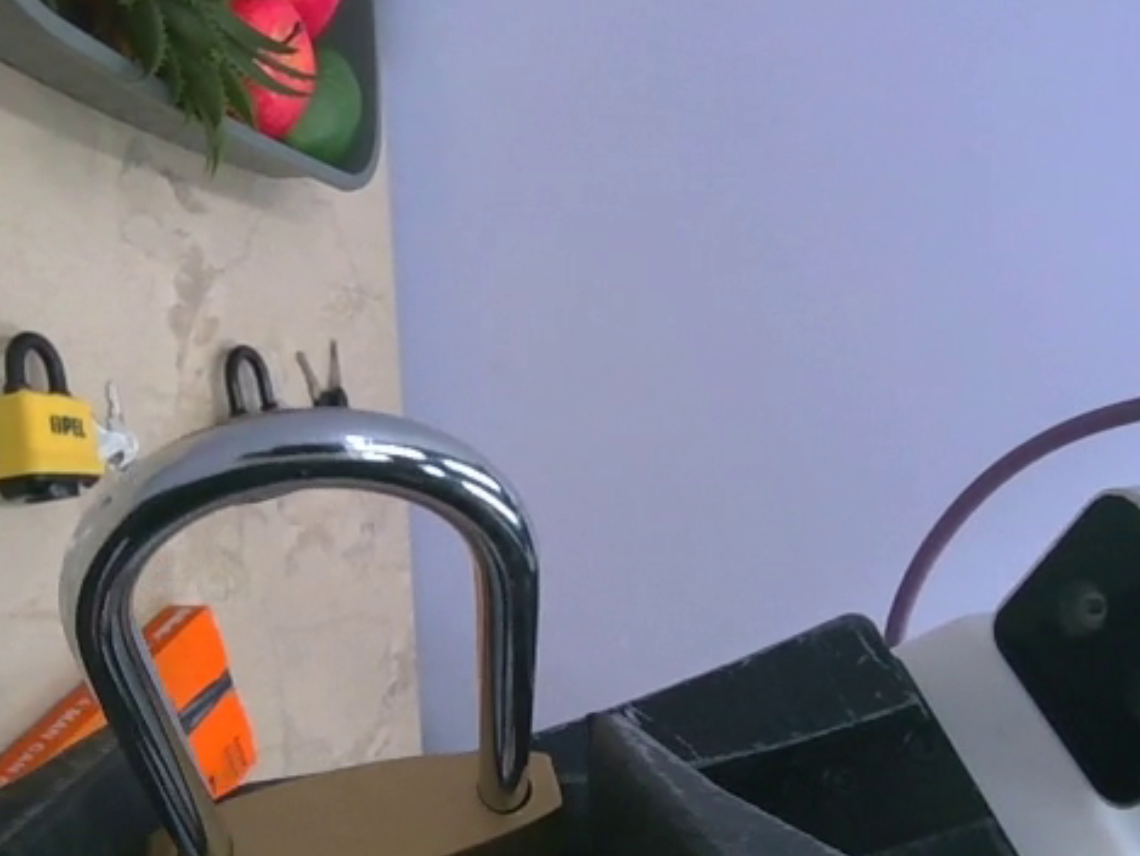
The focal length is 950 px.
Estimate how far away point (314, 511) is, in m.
0.65
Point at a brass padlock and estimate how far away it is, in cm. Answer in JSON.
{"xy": [353, 840], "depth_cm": 13.0}
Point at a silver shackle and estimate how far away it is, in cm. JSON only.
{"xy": [295, 465], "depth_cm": 8.2}
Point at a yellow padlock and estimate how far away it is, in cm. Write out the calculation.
Position in the image: (42, 438)
Opposite edges: (40, 336), (47, 498)
Size in pixels = sqrt((47 - 40)^2 + (498 - 336)^2) = 162 px
Physical size ≈ 7.0 cm
Depth = focal length * physical size / size in pixels = 950 * 7.0 / 162 = 41.0 cm
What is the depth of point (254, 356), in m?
0.55
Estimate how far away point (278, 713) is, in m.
0.60
